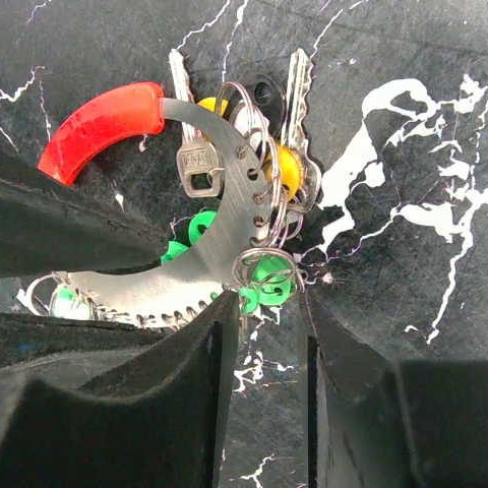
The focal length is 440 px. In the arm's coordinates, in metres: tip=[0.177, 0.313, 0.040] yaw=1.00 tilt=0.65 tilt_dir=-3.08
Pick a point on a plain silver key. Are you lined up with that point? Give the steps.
Plain silver key: at (199, 162)
Spot straight below the gripper: (289, 277)
Gap right in the picture ≈ -0.032 m
Gap up in the picture ≈ 0.042 m
Picture right, in the arm's axes = (cos(yaw), sin(yaw)) = (cos(1.00), sin(1.00)) = (0.540, 0.841)
Picture up, in the arm's axes = (-sin(yaw), cos(yaw)) = (-0.841, 0.540)
Move = gap right · picture right + gap up · picture up = -0.032 · (0.540, 0.841) + 0.042 · (-0.841, 0.540) = (-0.053, -0.004) m
New position = tip + move = (0.177, 0.313) + (-0.053, -0.004) = (0.124, 0.309) m
Length of the move = √((-0.053)² + (-0.004)²) = 0.053 m
Lined up (within 0.02 m)? 0.053 ≥ 0.02, so no
